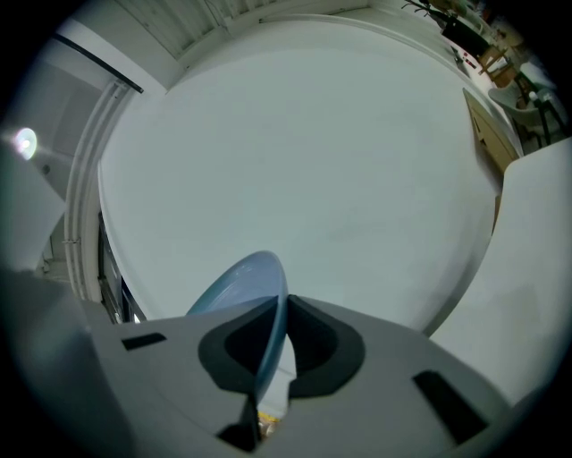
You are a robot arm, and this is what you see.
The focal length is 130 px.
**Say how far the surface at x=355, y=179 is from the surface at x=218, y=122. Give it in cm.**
49.0 cm

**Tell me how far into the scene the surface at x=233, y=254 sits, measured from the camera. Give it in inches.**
13.9 in

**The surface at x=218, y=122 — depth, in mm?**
369 mm

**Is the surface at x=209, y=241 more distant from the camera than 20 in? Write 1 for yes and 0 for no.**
0

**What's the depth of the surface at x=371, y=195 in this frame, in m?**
0.295 m

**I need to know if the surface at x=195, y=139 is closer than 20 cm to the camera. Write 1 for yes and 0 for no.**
0

